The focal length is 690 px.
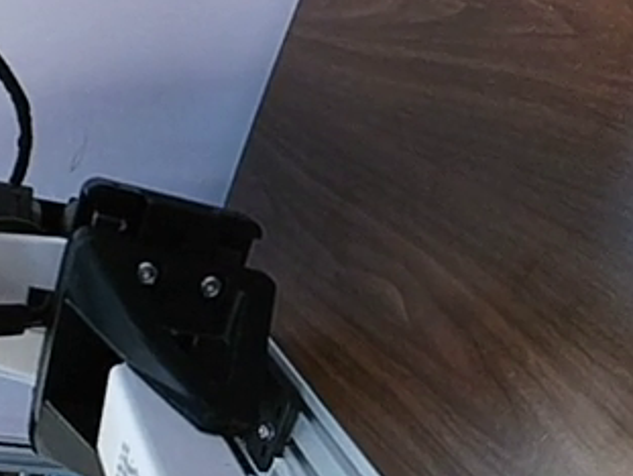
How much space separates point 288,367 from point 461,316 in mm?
183

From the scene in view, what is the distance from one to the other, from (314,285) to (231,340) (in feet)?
0.943

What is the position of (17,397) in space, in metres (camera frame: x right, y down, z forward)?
(-0.332, 0.167, 0.700)

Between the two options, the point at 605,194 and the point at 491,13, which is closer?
the point at 605,194

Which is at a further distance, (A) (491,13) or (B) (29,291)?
(A) (491,13)

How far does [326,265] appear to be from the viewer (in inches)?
19.08

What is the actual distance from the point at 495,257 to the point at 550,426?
93mm

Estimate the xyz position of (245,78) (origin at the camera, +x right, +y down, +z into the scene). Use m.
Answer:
(-0.069, -0.155, 0.660)

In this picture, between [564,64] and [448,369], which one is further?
[448,369]

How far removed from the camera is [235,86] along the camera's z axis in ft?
2.163

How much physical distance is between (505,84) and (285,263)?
0.780 ft

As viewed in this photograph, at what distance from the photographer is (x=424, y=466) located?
35.8 cm

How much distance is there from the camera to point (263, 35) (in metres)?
0.652

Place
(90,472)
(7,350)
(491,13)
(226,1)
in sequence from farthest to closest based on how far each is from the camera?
(226,1), (491,13), (7,350), (90,472)

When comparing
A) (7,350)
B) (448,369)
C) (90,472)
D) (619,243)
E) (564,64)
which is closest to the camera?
(90,472)

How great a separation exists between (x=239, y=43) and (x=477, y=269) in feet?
1.269

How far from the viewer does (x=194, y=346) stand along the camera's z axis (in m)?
0.207

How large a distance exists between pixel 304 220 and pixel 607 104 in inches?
10.71

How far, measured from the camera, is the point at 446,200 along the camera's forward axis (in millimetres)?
389

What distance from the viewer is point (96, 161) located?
629 mm

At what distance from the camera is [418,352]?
382mm

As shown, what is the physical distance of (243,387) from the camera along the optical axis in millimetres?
168

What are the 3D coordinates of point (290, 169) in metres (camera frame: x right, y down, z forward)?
(-0.022, -0.056, 0.563)
